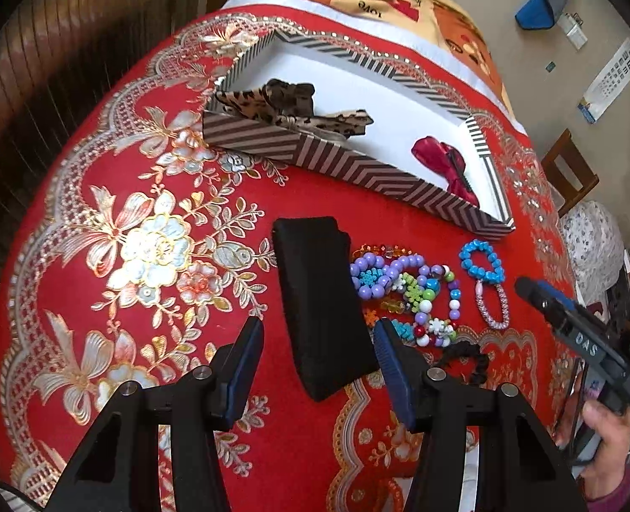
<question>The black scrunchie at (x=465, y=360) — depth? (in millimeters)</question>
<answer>Estimated at 190 mm.</answer>
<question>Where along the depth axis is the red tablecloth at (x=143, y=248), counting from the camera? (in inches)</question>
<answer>Looks like 5.8 in.</answer>
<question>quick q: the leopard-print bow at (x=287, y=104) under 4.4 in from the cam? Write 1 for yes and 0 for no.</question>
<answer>0</answer>
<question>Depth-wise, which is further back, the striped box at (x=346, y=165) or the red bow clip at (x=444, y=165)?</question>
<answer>The red bow clip sits farther back.</answer>
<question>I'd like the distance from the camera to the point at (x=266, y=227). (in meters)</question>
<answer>Its depth is about 0.181 m.</answer>
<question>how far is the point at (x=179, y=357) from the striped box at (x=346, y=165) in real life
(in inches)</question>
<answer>Roughly 7.2 in in a straight line.</answer>
